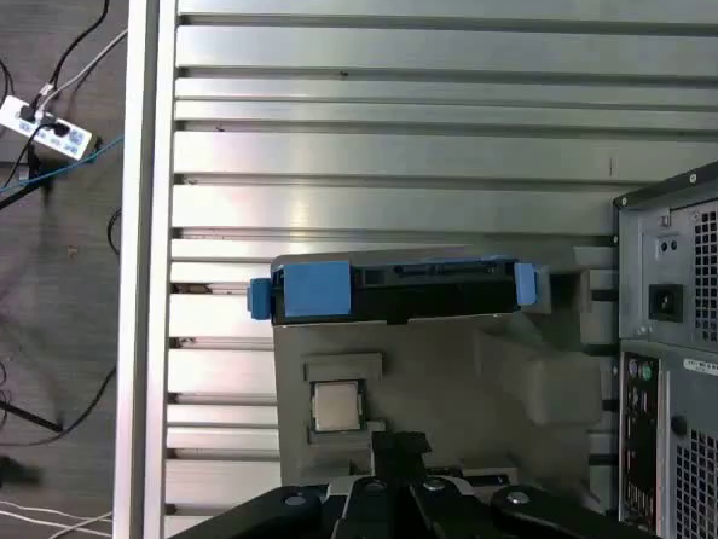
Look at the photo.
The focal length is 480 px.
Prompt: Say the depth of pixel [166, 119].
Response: 35.4 centimetres from the camera.

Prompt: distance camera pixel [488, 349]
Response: It's roughly 30.7 centimetres from the lens.

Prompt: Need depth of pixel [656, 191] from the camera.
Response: Somewhere near 29.9 centimetres.

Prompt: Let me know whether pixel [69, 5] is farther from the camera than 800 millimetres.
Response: Yep

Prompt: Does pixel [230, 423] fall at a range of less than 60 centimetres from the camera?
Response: Yep

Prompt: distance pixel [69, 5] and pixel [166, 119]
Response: About 121.2 centimetres, straight-line.

